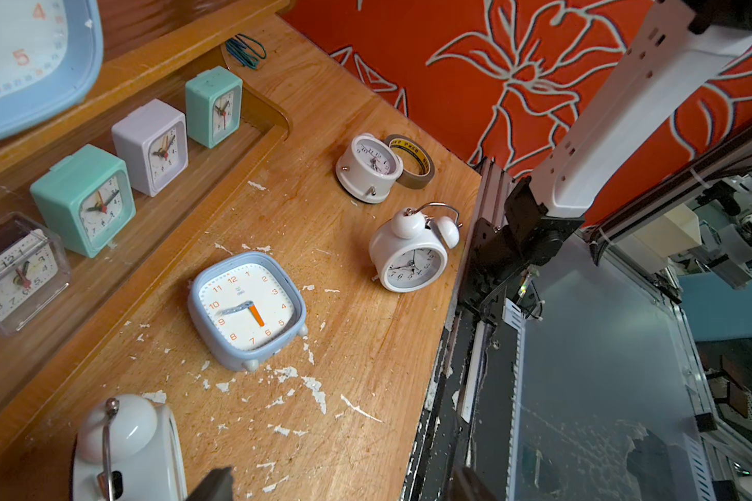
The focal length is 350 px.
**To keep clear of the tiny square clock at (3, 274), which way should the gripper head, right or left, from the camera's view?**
Right.

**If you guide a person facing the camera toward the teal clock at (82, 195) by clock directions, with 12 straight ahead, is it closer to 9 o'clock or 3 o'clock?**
3 o'clock.

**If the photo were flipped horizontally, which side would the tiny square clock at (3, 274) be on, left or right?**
Right.

